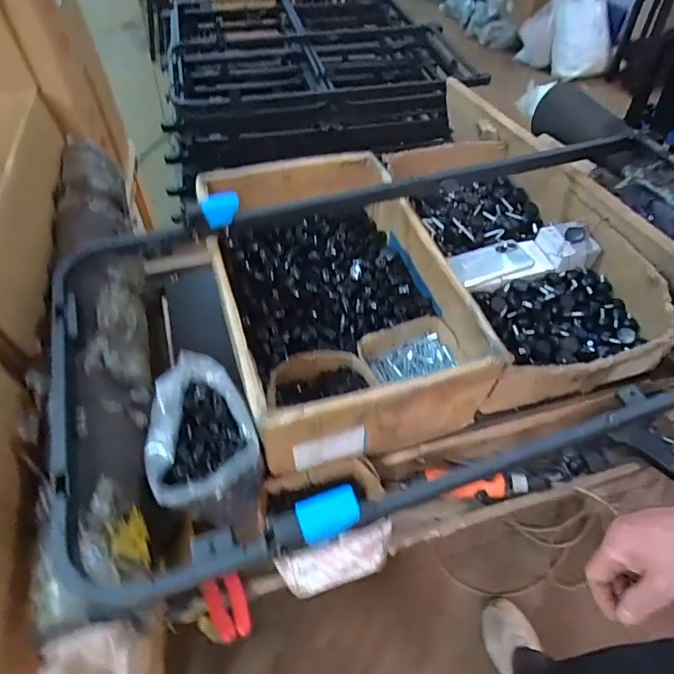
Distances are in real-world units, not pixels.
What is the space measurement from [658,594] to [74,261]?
771 millimetres

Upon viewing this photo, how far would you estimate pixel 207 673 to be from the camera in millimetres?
1045

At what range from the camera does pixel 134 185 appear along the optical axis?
1.306m

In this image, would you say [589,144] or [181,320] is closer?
[589,144]

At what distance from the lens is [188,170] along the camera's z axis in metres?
1.737

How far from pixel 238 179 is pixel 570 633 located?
1.274m

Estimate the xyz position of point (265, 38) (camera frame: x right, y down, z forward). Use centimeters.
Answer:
(-34.1, -142.2, 224.7)

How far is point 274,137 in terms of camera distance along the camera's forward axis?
5.759 feet

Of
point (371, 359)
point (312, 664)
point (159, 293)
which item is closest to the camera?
point (371, 359)

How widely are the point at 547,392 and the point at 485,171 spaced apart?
15.85 inches

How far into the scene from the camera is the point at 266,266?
0.893m

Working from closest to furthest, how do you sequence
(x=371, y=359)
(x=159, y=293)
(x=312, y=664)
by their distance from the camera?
(x=371, y=359) → (x=159, y=293) → (x=312, y=664)

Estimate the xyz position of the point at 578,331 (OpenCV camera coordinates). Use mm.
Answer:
(417, -10, 813)

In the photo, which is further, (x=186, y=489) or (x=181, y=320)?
(x=181, y=320)

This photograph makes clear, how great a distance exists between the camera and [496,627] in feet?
3.694

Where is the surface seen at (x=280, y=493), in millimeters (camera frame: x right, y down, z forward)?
(-81, 223, 671)

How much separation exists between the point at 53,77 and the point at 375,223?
0.670 metres

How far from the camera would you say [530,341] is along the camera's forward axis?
80.3 cm

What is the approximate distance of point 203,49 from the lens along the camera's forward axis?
204.9 cm

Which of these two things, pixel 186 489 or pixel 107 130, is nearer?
pixel 186 489

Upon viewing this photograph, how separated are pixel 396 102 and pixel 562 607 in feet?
5.184

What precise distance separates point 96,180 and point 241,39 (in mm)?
1925

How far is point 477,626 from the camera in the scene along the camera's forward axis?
46.41 inches
